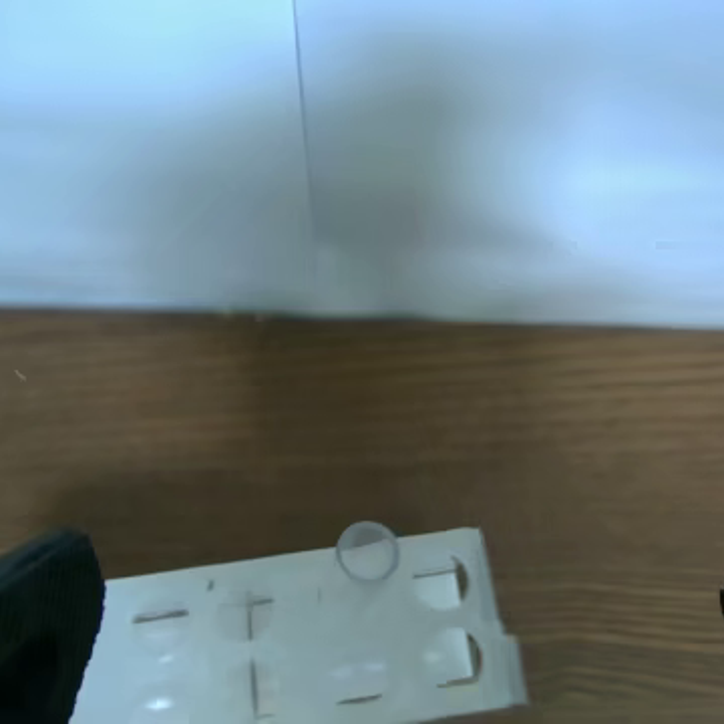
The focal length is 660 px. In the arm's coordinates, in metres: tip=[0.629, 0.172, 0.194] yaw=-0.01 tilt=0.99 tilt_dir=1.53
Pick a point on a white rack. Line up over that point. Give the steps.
White rack: at (292, 644)
Spot straight below the gripper: (390, 646)
Error right in the picture ≈ -0.029 m
Error up in the picture ≈ -0.001 m
Picture right, in the arm's axes = (cos(yaw), sin(yaw)) = (cos(-0.01), sin(-0.01)) = (1.000, -0.010)
Picture up, in the arm's axes = (-sin(yaw), cos(yaw)) = (0.010, 1.000)
Move = error right × picture right + error up × picture up = -0.029 × (1.000, -0.010) + (-0.001) × (0.010, 1.000) = (-0.029, -0.001) m
New position = tip + move = (0.629, 0.172) + (-0.029, -0.001) = (0.600, 0.171) m
Distance to move = √((-0.029)² + (-0.001)²) = 0.029 m
Lined up to begin with (within 0.02 m)? 0.029 ≥ 0.02, so no
